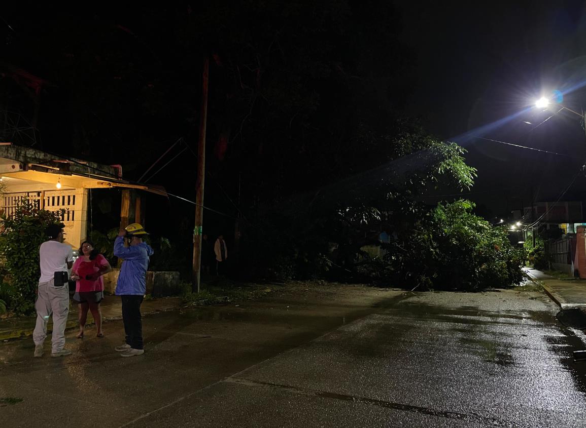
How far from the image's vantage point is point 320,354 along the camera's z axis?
6527mm

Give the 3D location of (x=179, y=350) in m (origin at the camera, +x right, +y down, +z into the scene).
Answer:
(-1.71, 2.05, 6.82)

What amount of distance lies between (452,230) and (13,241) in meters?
15.2

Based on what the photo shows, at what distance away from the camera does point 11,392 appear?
15.9ft

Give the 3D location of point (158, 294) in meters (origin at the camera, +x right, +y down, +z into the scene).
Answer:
(-3.65, 2.17, 12.28)

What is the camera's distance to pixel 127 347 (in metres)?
6.48

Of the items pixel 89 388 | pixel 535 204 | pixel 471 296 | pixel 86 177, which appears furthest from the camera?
pixel 535 204

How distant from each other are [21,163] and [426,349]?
852 cm

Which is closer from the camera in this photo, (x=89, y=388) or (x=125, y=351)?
(x=89, y=388)

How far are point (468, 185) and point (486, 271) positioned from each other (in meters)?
3.70

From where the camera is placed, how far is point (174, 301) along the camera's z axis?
11906 millimetres

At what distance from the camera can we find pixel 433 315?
10609 mm

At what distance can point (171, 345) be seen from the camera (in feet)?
23.4

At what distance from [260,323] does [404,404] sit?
5.01m

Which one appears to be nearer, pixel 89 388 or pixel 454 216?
pixel 89 388

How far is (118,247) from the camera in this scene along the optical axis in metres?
6.43

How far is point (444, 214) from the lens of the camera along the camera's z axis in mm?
19344

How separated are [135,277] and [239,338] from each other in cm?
224

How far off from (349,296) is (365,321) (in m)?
5.17

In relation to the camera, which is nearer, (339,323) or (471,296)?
(339,323)

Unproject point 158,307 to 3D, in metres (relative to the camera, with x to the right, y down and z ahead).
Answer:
(-3.24, 2.25, 10.90)

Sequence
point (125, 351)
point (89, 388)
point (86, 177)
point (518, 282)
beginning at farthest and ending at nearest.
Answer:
point (518, 282) → point (86, 177) → point (125, 351) → point (89, 388)

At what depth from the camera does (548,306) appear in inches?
496
